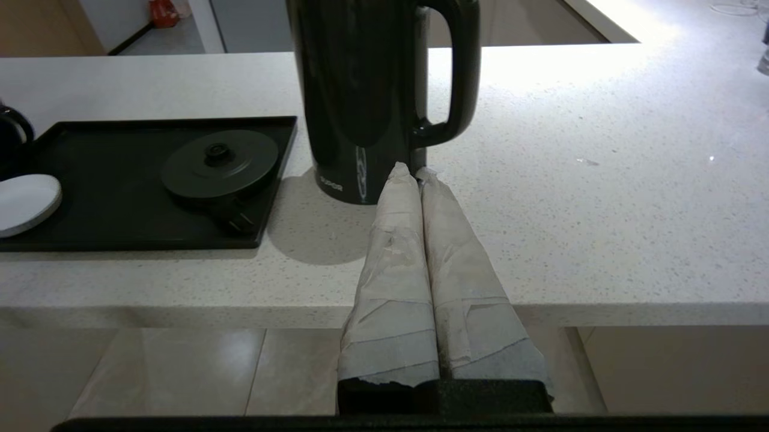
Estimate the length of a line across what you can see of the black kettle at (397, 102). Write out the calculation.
Real size ≈ 16.2 cm
Edges: (304, 102), (476, 102)
Size in pixels = 476 - 304 = 172 px
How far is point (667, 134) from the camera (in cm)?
50.5
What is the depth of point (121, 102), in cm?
61.4
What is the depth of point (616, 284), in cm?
34.8
